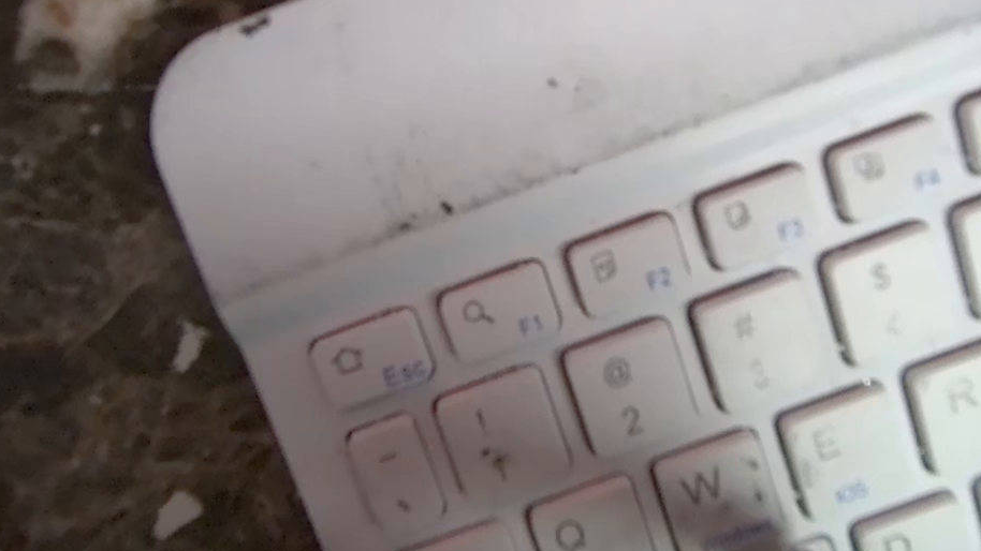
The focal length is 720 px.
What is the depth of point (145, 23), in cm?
8.7
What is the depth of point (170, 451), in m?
0.091
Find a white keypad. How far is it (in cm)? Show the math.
Location: (712, 479)
Opposite edges: (701, 443), (736, 550)
Span in the image = √((736 − 701)² + (550 − 443)²) = 113 px
Actual span ≈ 1.4 cm
Distance = focal length × actual span / span in the image = 720 × 1.4 / 113 = 8.9 cm
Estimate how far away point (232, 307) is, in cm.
8.4
